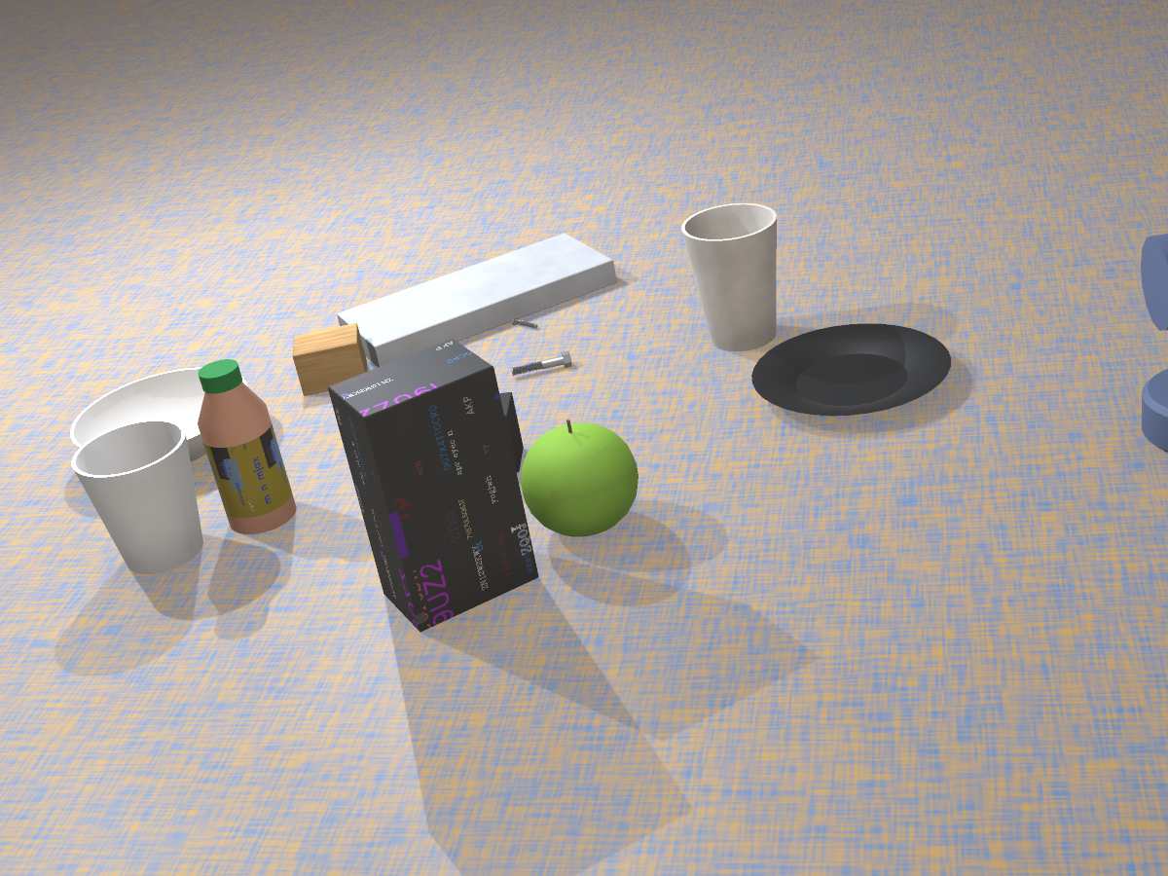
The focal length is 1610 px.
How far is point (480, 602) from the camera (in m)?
1.090
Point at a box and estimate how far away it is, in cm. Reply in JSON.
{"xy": [436, 482], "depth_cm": 103.9}
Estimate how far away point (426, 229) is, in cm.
174.4
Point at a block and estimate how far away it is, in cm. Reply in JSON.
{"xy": [328, 357], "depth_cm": 141.1}
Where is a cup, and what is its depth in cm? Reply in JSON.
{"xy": [145, 495], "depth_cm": 115.9}
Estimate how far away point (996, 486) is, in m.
1.114
